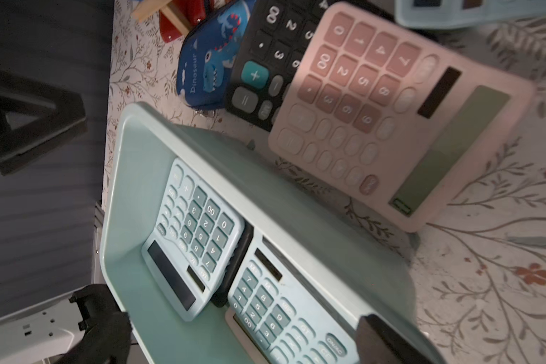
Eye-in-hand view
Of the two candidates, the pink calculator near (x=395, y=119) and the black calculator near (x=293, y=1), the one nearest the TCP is the pink calculator.
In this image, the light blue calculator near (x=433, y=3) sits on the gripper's right.
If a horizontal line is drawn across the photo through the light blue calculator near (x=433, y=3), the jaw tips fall below it.
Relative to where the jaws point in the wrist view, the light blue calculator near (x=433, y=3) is 12.2 cm up.
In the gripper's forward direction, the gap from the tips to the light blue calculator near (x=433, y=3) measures 14.6 cm.
